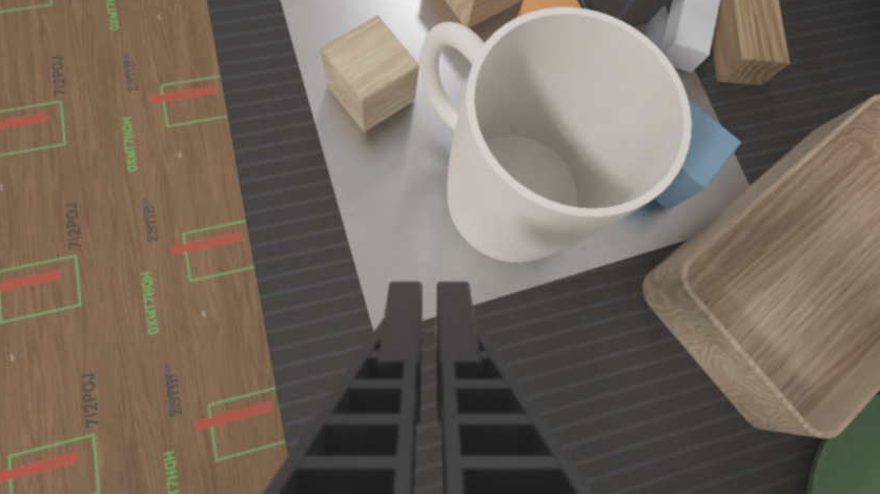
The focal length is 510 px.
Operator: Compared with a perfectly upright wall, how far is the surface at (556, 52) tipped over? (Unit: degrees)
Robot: about 1°
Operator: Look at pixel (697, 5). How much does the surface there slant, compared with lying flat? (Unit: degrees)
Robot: about 0°
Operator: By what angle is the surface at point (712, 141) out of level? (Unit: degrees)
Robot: about 0°
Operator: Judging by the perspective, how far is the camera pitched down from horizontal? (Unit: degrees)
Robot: about 75°
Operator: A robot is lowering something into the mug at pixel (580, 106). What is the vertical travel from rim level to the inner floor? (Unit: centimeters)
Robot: about 10.2 cm
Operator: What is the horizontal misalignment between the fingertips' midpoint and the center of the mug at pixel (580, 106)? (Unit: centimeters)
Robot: about 10.7 cm
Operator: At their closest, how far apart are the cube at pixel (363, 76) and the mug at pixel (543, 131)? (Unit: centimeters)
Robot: about 0.8 cm
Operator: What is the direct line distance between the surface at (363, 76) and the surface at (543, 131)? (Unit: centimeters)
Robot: about 10.8 cm
